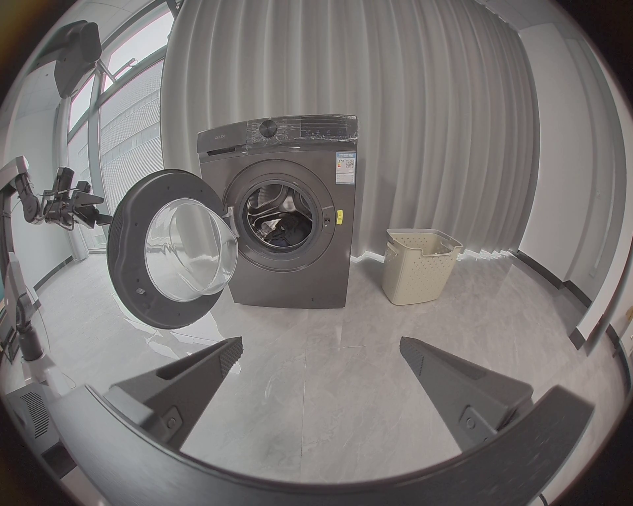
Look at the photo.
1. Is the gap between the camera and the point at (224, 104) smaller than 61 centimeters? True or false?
False.
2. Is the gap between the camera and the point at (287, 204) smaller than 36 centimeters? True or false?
False.
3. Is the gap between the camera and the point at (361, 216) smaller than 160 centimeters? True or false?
True.
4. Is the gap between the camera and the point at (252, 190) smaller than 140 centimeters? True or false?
True.
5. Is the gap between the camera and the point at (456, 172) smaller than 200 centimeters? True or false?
True.
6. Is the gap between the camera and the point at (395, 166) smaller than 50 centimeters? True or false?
False.
